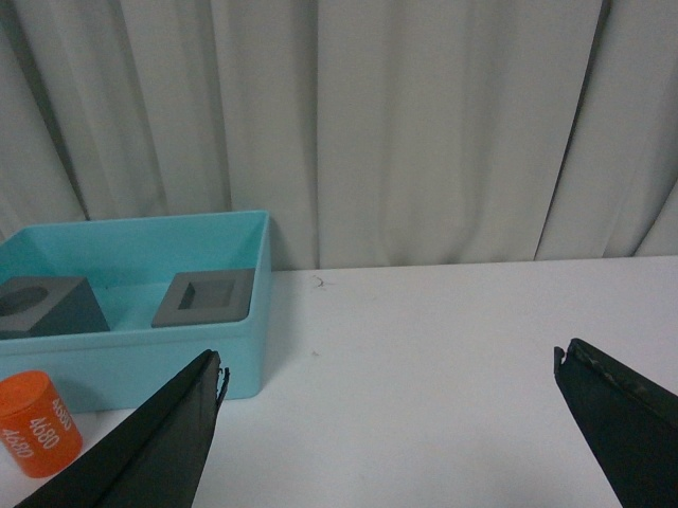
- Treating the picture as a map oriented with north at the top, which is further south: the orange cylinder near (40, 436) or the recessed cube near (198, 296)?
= the orange cylinder
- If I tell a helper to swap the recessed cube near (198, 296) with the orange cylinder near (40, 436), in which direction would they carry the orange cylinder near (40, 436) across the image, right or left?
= right
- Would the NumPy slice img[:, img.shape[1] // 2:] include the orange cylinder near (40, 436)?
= no
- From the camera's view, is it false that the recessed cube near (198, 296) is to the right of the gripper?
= yes
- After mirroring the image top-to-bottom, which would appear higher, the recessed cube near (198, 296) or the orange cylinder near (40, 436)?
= the orange cylinder
